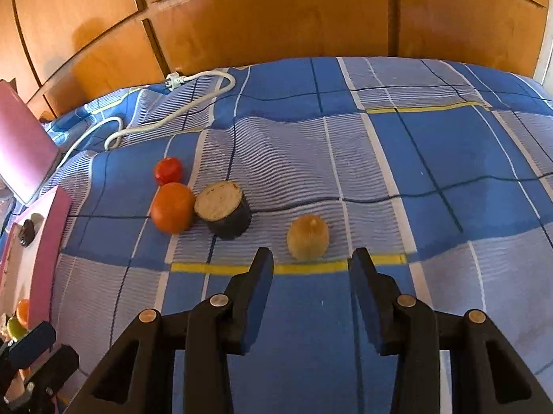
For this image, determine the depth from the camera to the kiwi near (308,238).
The kiwi near (308,238) sits 13.8 cm from the camera.
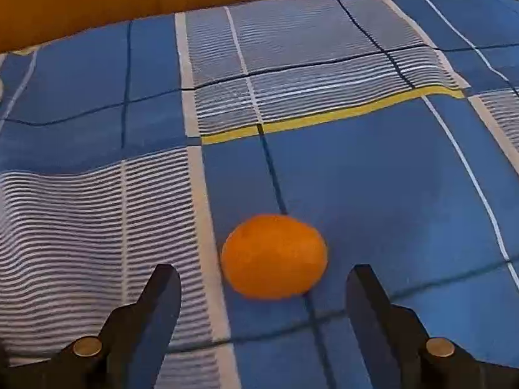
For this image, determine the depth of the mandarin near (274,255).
The mandarin near (274,255) sits 13.3 cm from the camera.
